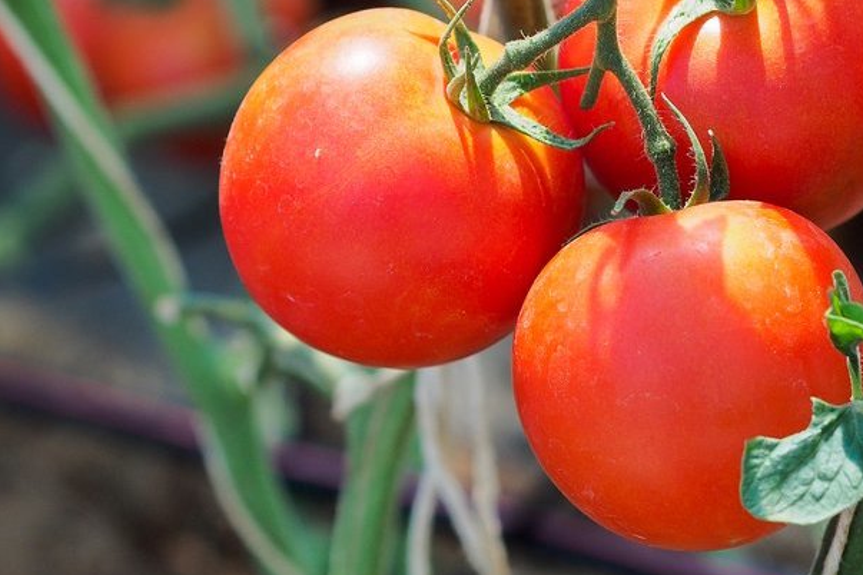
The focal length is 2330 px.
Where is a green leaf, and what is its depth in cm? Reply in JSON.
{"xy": [823, 464], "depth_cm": 40.8}
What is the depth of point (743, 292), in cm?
43.3
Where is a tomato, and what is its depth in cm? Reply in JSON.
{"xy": [389, 195], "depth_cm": 45.9}
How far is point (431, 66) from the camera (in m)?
0.471
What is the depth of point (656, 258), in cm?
44.1
